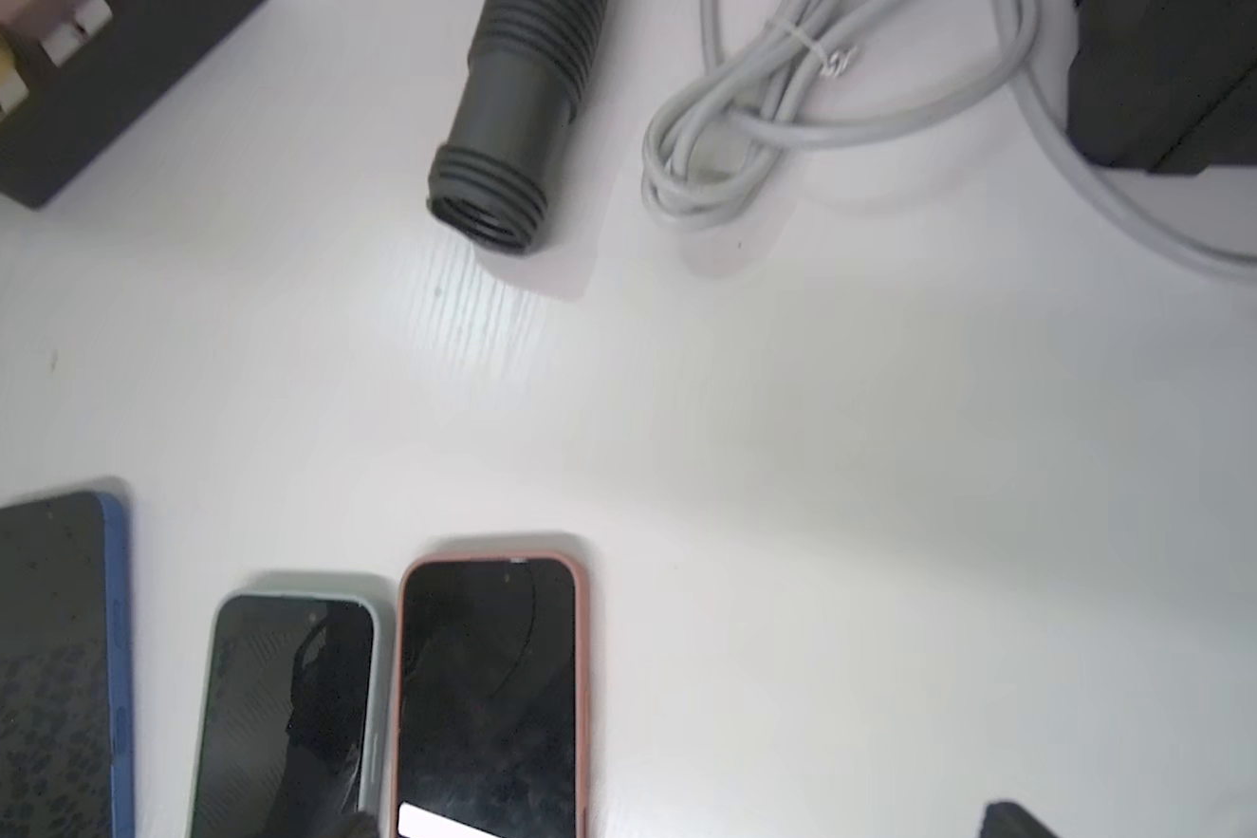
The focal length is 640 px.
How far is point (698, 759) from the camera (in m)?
0.234
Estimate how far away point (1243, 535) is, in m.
0.223
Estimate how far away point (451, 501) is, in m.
0.262
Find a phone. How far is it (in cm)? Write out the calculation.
Position in the image: (489, 697)
Edges: (393, 780), (587, 784)
Apparent size = sqrt((587 - 393)^2 + (784 - 780)^2) = 194 px
Real size ≈ 7.5 cm
Depth = focal length * real size / apparent size = 640 * 7.5 / 194 = 24.7 cm
